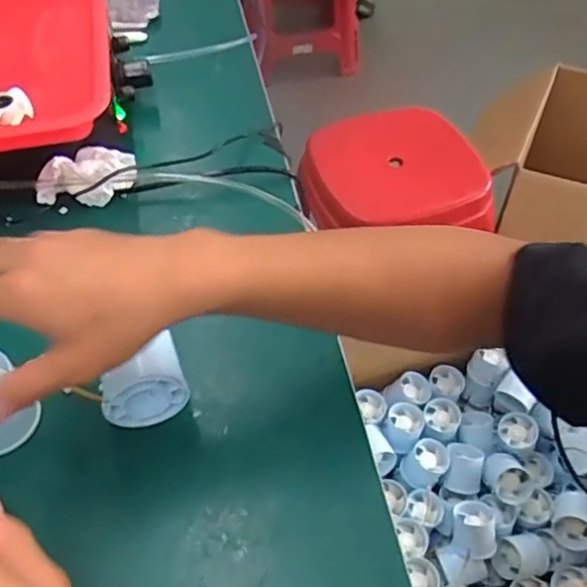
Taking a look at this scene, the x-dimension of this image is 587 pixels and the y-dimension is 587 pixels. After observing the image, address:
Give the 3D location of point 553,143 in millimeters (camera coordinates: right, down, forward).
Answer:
(497, -287, 1182)

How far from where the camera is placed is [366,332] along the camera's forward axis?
0.373 metres

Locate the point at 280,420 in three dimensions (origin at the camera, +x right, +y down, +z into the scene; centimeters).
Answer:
(-1.0, 9.0, 42.8)

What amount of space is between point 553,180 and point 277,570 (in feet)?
2.714

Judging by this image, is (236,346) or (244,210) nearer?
(236,346)

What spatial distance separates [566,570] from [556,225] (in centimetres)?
52.7

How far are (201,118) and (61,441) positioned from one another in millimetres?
410

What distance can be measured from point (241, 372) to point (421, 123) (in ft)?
2.407

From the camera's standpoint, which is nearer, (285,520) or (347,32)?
(285,520)

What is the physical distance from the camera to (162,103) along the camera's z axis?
0.670 m

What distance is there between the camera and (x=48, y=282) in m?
0.304

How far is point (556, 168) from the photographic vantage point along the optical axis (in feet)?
4.030

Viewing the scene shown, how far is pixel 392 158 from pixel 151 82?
18.68 inches

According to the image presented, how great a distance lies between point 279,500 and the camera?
0.385 m

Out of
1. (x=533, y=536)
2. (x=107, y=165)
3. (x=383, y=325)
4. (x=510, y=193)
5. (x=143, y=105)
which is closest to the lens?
(x=383, y=325)

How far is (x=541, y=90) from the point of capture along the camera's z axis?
1.165 meters

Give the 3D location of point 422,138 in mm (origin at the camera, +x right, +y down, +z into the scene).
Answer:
(212, -255, 1013)

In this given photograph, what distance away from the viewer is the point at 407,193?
0.966m

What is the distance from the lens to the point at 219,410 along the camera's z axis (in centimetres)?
42.7

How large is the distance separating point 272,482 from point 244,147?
325 millimetres

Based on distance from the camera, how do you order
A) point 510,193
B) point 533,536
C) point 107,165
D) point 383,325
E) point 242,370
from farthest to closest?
point 510,193 → point 533,536 → point 107,165 → point 242,370 → point 383,325

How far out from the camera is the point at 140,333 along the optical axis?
0.313 m
